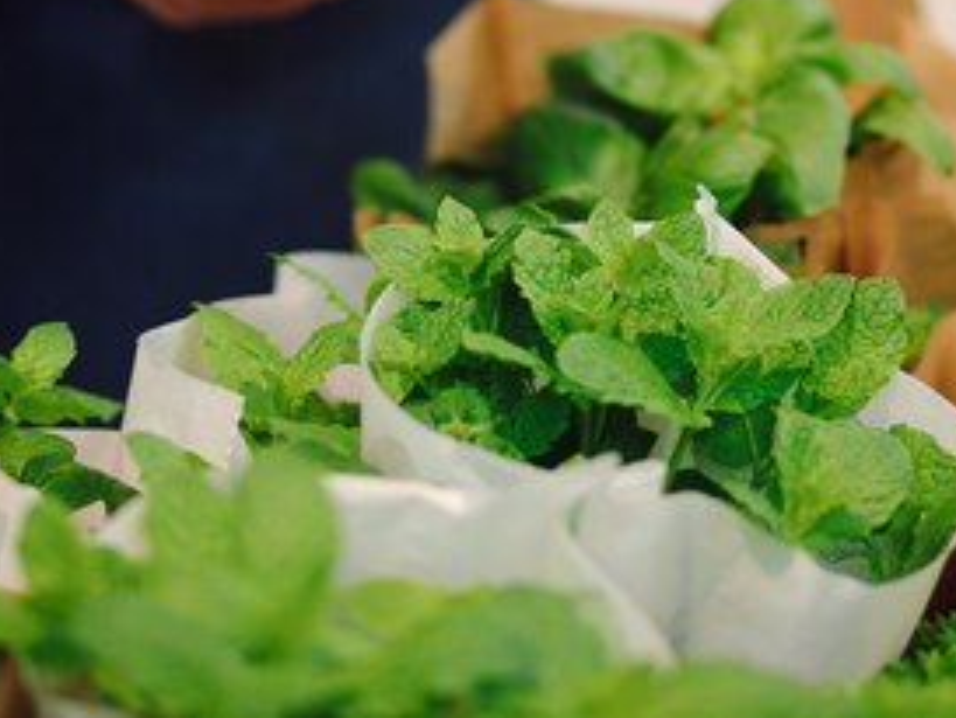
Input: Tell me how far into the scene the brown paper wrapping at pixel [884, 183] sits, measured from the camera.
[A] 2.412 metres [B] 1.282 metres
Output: B
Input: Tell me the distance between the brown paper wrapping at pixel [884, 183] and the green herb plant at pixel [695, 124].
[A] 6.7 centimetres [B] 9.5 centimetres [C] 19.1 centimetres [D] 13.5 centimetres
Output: A
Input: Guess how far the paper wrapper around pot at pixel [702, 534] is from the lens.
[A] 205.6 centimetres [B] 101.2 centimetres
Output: B
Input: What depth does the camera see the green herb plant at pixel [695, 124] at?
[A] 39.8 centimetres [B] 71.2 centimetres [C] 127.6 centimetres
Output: C
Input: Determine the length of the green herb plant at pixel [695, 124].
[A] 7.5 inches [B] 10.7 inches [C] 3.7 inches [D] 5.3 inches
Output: A
